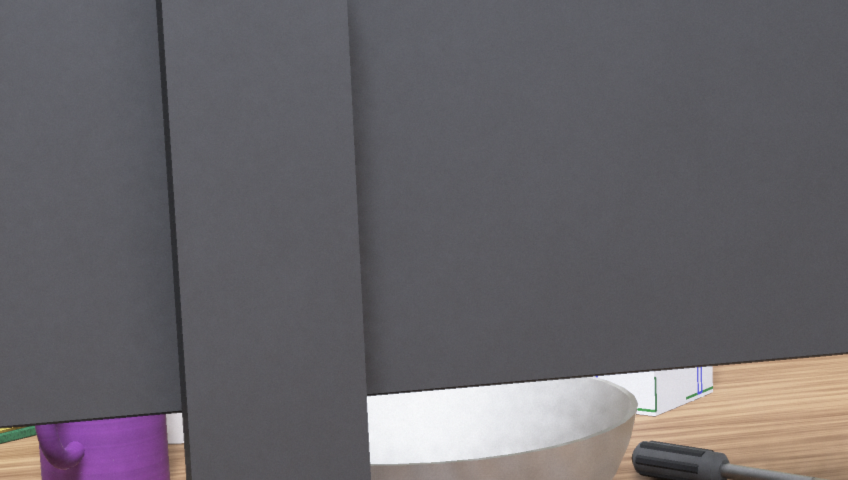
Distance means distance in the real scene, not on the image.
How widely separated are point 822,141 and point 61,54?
0.248 m

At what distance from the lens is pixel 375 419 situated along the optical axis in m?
1.023

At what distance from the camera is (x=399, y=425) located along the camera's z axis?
1.024m

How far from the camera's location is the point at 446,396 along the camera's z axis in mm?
1027

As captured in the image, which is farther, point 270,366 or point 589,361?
point 589,361

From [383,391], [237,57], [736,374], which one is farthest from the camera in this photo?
[736,374]

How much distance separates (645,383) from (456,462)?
14.25 inches

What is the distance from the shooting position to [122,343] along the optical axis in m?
0.659

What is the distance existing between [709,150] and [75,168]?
204mm

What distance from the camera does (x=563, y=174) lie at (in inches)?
26.74

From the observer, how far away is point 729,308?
69.6 centimetres

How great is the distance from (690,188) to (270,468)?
16.5 centimetres

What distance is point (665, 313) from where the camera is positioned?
69.2 cm

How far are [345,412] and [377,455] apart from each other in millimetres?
370

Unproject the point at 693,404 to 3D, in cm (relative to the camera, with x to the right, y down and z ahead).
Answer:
(15.5, 9.4, 121.2)

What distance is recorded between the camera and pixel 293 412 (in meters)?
0.645

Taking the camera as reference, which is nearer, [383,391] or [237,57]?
[237,57]

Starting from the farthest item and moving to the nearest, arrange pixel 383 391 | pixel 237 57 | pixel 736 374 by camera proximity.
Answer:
pixel 736 374 → pixel 383 391 → pixel 237 57

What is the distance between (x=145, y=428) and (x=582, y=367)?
0.422m

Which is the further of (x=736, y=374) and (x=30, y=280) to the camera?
(x=736, y=374)

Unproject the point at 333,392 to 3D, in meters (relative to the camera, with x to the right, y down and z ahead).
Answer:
(-0.028, 0.047, 0.647)

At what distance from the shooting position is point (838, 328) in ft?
2.313

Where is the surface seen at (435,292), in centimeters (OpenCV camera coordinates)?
(0.4, 1.7, 67.6)
